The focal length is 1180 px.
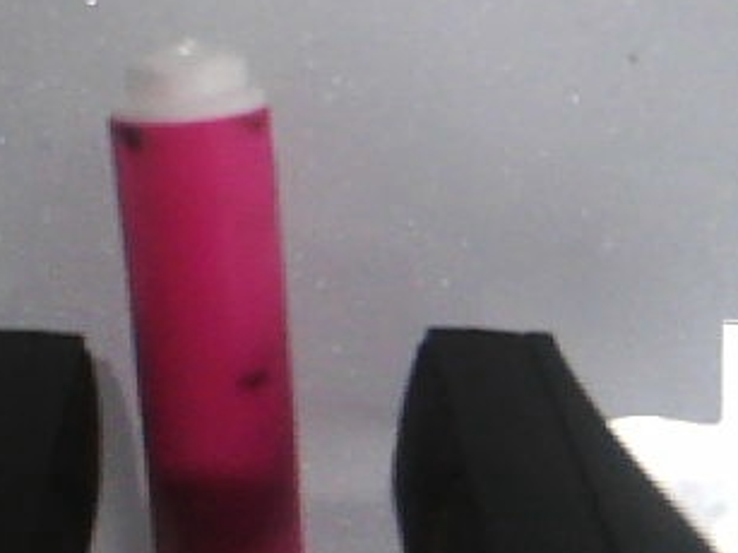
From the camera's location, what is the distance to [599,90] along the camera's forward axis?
4.94 inches

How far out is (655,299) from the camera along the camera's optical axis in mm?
132

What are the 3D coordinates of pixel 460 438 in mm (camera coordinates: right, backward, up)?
(7, -99, -13)

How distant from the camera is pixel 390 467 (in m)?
0.132

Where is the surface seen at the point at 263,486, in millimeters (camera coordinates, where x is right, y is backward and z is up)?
(-11, -120, -21)

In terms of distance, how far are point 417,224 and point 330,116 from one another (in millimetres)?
15

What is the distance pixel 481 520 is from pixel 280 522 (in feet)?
0.123

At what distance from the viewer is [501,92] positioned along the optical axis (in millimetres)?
125

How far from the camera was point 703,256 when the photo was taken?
0.131m

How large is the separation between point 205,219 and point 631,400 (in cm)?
5.3

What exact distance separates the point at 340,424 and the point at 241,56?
4.2 cm

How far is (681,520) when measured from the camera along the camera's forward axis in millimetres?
92

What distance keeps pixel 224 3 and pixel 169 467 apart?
0.156 ft

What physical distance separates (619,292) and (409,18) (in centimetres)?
3.7

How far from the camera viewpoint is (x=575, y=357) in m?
0.132

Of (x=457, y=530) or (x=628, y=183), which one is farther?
(x=628, y=183)

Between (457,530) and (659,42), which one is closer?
(457,530)

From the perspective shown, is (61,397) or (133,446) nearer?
(61,397)

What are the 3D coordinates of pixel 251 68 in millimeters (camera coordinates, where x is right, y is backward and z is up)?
(-12, -121, 22)

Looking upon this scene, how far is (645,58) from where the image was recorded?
0.125 m

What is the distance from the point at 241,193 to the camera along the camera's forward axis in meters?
0.112
